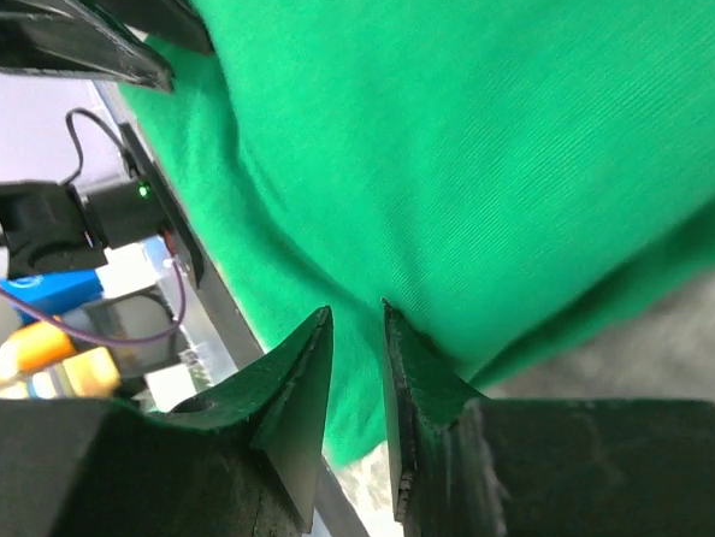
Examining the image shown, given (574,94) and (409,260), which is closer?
(574,94)

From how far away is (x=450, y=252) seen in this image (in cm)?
11.0

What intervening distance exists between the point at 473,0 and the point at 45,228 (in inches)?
17.97

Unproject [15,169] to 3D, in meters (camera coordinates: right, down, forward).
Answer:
(-0.509, -0.148, 0.711)

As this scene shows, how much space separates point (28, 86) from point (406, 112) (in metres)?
0.72

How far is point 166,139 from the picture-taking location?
0.667 feet

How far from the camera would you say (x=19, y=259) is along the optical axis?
42.1 centimetres

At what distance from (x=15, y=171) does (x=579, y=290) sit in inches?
33.33

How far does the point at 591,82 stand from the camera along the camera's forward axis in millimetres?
75

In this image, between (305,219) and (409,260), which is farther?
(305,219)

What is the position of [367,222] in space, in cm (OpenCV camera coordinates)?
(0.3, -1.3, 13.1)

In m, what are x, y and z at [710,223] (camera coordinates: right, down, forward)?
(0.055, -0.007, 0.072)

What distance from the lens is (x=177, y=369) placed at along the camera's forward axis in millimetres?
2497

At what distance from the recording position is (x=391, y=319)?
0.13 m

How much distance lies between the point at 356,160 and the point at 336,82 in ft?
0.07

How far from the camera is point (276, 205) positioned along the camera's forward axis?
6.86 inches

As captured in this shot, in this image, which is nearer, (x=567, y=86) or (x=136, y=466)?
(x=136, y=466)

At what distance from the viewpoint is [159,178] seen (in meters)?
0.49

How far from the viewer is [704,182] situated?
0.07 metres

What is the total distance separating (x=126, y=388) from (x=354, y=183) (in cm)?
284.6

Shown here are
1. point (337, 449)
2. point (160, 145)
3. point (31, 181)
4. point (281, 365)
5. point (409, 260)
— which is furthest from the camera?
point (31, 181)

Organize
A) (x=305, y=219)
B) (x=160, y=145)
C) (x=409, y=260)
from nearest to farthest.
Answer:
(x=409, y=260), (x=305, y=219), (x=160, y=145)

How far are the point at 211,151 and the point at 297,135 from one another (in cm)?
6.1
